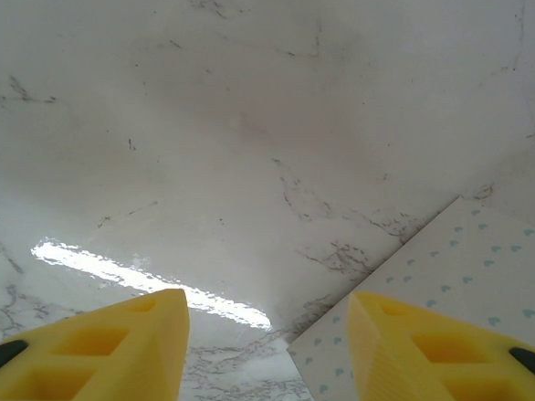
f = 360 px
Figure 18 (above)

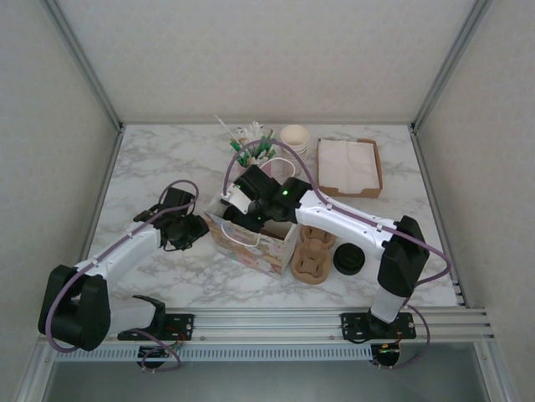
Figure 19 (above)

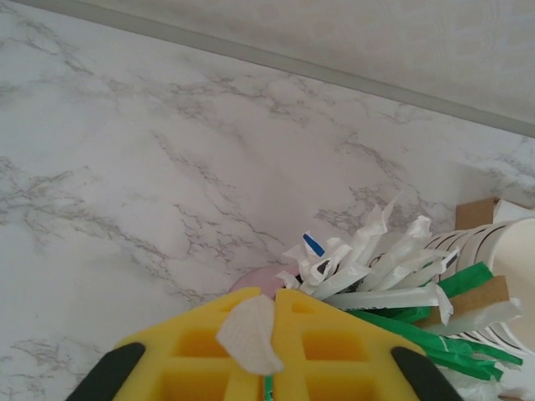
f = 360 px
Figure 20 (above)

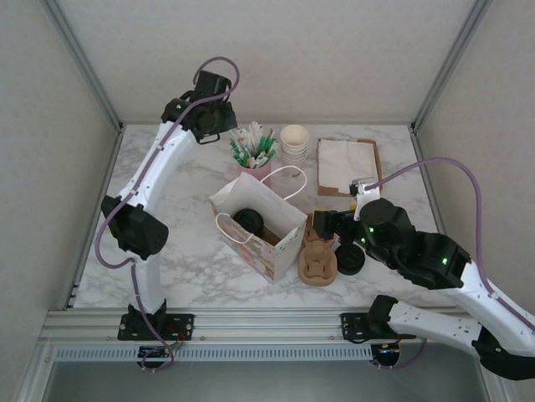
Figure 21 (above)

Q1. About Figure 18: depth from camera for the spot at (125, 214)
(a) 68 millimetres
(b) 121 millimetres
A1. (b)

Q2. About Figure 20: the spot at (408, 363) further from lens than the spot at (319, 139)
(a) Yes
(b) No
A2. (b)

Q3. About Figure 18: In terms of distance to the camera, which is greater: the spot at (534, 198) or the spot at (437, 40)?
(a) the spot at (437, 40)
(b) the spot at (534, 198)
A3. (b)

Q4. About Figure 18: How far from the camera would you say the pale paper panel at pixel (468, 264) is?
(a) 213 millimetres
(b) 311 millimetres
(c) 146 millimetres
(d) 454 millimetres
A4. (c)

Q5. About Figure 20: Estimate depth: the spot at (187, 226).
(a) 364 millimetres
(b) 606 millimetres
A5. (a)

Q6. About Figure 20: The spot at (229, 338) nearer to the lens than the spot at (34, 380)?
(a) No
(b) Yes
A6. (b)

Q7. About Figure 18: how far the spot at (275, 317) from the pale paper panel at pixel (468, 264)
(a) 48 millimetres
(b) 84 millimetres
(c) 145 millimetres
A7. (b)

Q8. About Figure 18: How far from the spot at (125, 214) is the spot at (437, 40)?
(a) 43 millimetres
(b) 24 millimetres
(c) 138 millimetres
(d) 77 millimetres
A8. (c)

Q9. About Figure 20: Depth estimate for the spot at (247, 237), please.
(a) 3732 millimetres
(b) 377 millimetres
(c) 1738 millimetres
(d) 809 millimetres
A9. (b)

